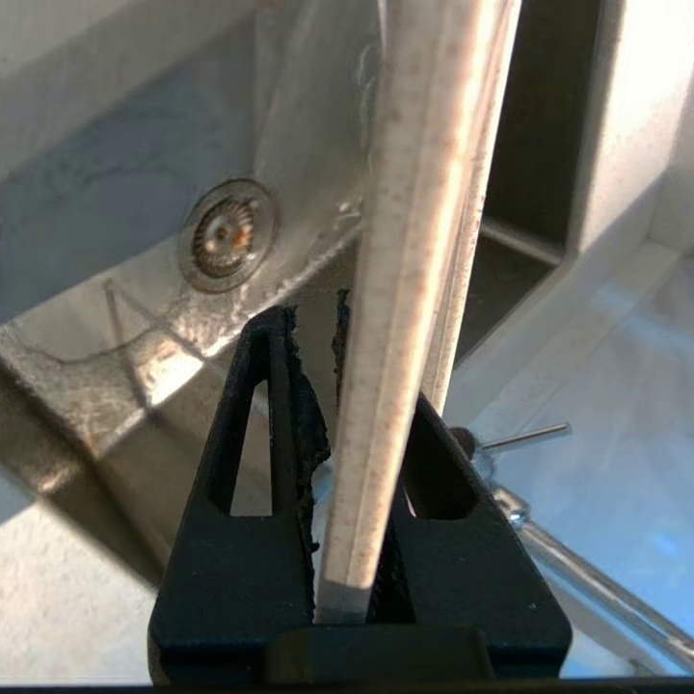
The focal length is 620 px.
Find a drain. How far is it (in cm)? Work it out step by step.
Position in the image: (229, 223)
Edge pixels: (195, 286), (257, 185)
Size in the image = sqrt((257 - 195)**2 + (286 - 185)**2) = 119 px
True size ~ 11.3 cm
Depth = focal length * true size / size in the image = 620 * 11.3 / 119 = 58.9 cm
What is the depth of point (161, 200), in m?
0.527
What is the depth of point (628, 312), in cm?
70.0
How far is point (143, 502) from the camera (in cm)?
57.9
